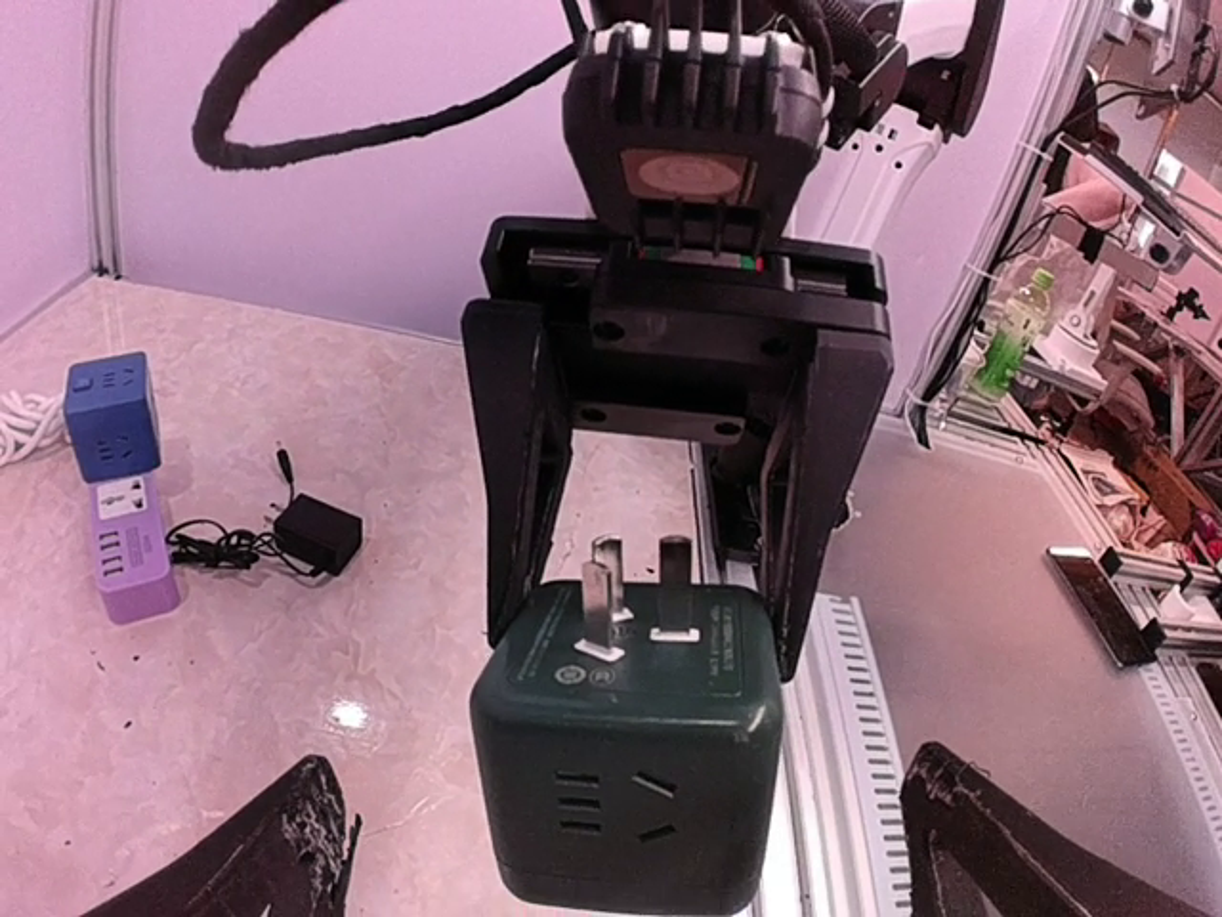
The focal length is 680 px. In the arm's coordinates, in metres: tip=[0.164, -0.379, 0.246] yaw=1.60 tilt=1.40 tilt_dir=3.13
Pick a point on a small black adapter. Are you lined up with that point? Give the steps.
Small black adapter: pixel (316, 533)
Going straight down, the gripper lands at: (586, 855)
Gap right in the image ≈ -0.143 m
Gap up in the image ≈ 0.245 m
Image right, in the arm's axes = (cos(yaw), sin(yaw)) = (cos(1.60), sin(1.60)) = (-0.029, 1.000)
Image up, in the arm's axes = (-sin(yaw), cos(yaw)) = (-1.000, -0.029)
Move = gap right × image right + gap up × image up = -0.143 × (-0.029, 1.000) + 0.245 × (-1.000, -0.029) = (-0.241, -0.150) m
Goal = tip + move = (0.164, -0.379) + (-0.241, -0.150) = (-0.077, -0.529) m
Distance to move = √((-0.241)² + (-0.150)²) = 0.284 m
Lined up (within 0.02 m)? 0.284 ≥ 0.02, so no
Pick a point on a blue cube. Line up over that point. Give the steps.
Blue cube: pixel (107, 400)
Going straight down, the gripper lands at: (586, 855)
Gap right in the image ≈ -0.291 m
Gap up in the image ≈ 0.251 m
Image right, in the arm's axes = (cos(yaw), sin(yaw)) = (cos(1.60), sin(1.60)) = (-0.029, 1.000)
Image up, in the arm's axes = (-sin(yaw), cos(yaw)) = (-1.000, -0.029)
Move = gap right × image right + gap up × image up = -0.291 × (-0.029, 1.000) + 0.251 × (-1.000, -0.029) = (-0.243, -0.298) m
Goal = tip + move = (0.164, -0.379) + (-0.243, -0.298) = (-0.079, -0.677) m
Distance to move = √((-0.243)² + (-0.298)²) = 0.385 m
Lined up already (within 0.02 m)? 0.385 ≥ 0.02, so no
